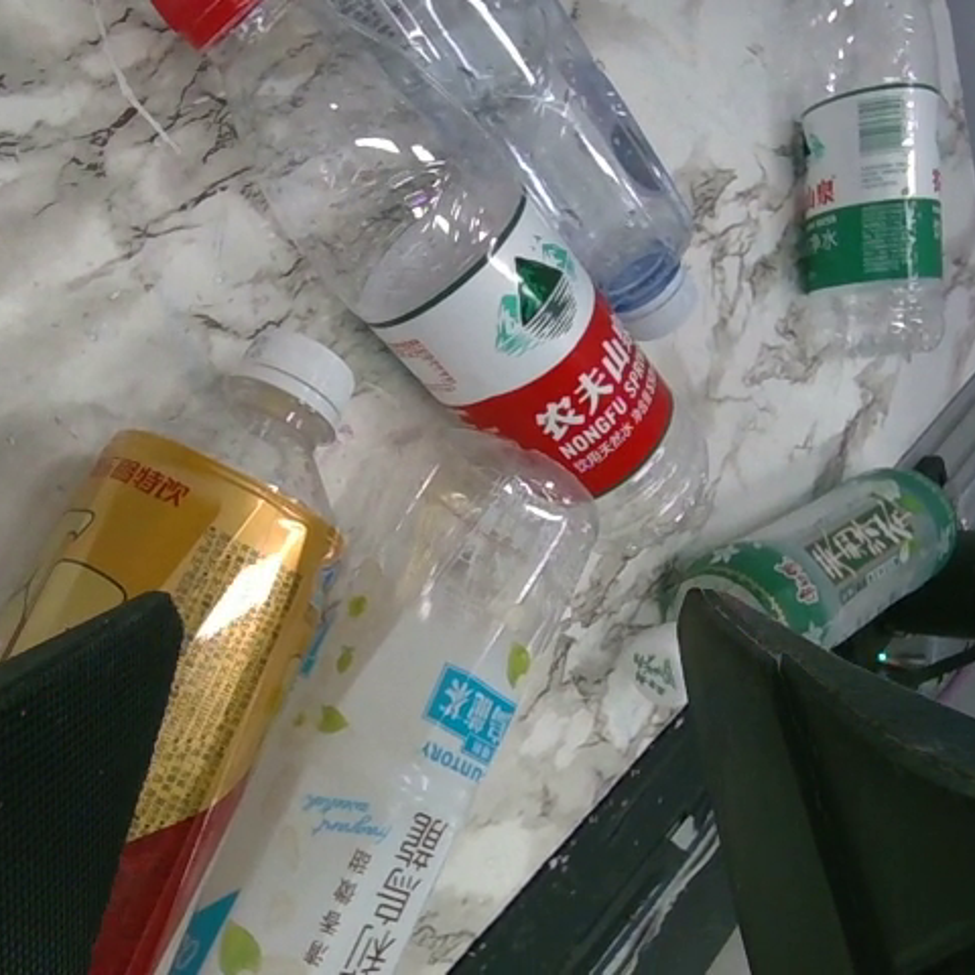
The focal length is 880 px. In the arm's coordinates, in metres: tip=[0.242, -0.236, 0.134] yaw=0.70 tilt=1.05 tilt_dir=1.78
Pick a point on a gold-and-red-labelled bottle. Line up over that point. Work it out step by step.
Gold-and-red-labelled bottle: at (200, 523)
Spot straight below the gripper: (256, 579)
Gap right in the picture ≈ -0.012 m
Gap up in the picture ≈ 0.012 m
Picture right, in the arm's axes = (cos(yaw), sin(yaw)) = (cos(0.70), sin(0.70)) = (0.765, 0.644)
Picture up, in the arm's axes = (-sin(yaw), cos(yaw)) = (-0.644, 0.765)
Move = gap right × picture right + gap up × picture up = -0.012 × (0.765, 0.644) + 0.012 × (-0.644, 0.765) = (-0.017, 0.001) m
Target = tip + move = (0.242, -0.236) + (-0.017, 0.001) = (0.225, -0.235) m
Distance to move = √((-0.017)² + 0.001²) = 0.017 m
Lined up already (within 0.02 m)? 0.017 < 0.02, so yes
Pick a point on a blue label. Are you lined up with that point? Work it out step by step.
Blue label: at (470, 709)
Spot straight below the gripper: (256, 579)
Gap right in the picture ≈ 0.065 m
Gap up in the picture ≈ -0.041 m
Picture right, in the arm's axes = (cos(yaw), sin(yaw)) = (cos(0.70), sin(0.70)) = (0.765, 0.644)
Picture up, in the arm's axes = (-sin(yaw), cos(yaw)) = (-0.644, 0.765)
Move = gap right × picture right + gap up × picture up = 0.065 × (0.765, 0.644) + (-0.041) × (-0.644, 0.765) = (0.076, 0.010) m
Target = tip + move = (0.242, -0.236) + (0.076, 0.010) = (0.318, -0.226) m
Distance to move = √(0.076² + 0.010²) = 0.077 m
Lined up (within 0.02 m)? 0.077 ≥ 0.02, so no
